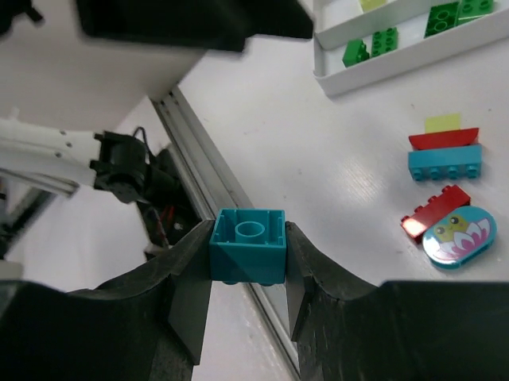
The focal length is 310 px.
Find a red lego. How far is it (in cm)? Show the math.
Position in the image: (453, 198)
Edge pixels: (407, 233), (462, 190)
Span in pixels = sqrt((462 - 407)**2 + (233 - 190)**2) = 70 px
Actual span ~ 6.4 cm
Depth = focal length * actual span / span in pixels = 310 * 6.4 / 70 = 28.3 cm
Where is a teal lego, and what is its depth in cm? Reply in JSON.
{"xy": [248, 241], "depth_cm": 13.1}
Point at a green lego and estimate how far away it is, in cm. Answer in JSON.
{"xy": [384, 44], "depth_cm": 41.2}
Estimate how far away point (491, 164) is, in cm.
30.9
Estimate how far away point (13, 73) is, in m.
0.576
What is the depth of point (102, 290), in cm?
6.7
